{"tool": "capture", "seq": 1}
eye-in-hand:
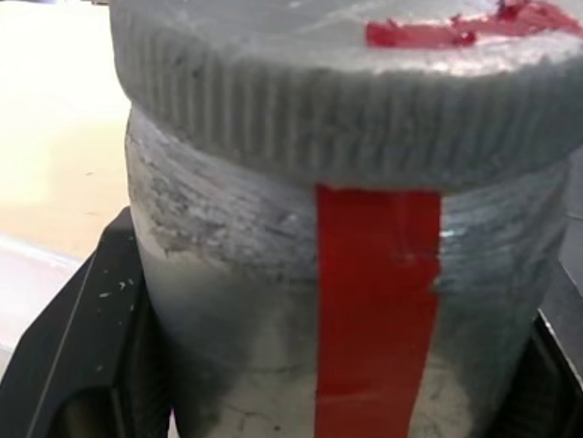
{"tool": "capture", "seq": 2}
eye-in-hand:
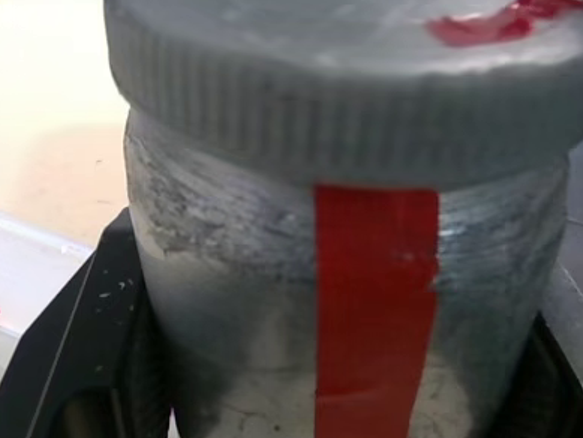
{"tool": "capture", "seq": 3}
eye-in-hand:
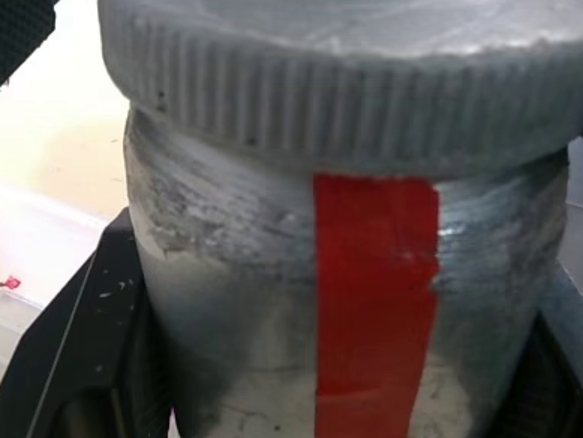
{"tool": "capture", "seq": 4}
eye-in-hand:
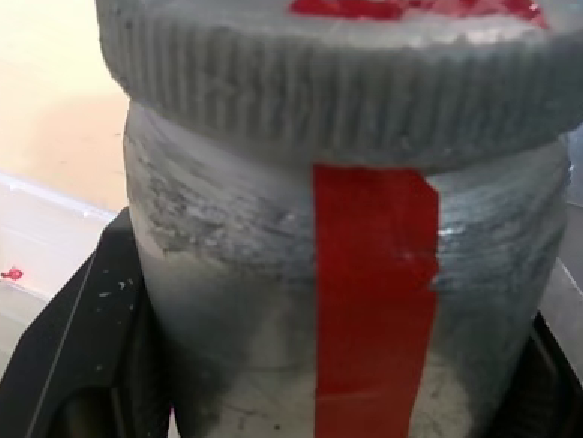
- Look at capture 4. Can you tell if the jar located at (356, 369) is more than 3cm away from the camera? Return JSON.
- {"value": true}
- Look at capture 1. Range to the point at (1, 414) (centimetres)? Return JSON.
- {"value_cm": 5.8}
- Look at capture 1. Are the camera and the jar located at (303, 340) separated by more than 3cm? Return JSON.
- {"value": true}
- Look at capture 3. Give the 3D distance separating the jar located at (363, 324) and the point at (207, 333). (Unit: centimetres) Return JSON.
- {"value_cm": 1.6}
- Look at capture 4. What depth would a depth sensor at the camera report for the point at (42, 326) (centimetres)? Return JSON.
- {"value_cm": 6.5}
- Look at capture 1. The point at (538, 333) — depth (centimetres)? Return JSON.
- {"value_cm": 6.5}
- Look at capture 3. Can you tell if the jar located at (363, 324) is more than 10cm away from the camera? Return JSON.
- {"value": false}
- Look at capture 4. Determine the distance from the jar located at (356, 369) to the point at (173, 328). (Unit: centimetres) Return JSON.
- {"value_cm": 2.0}
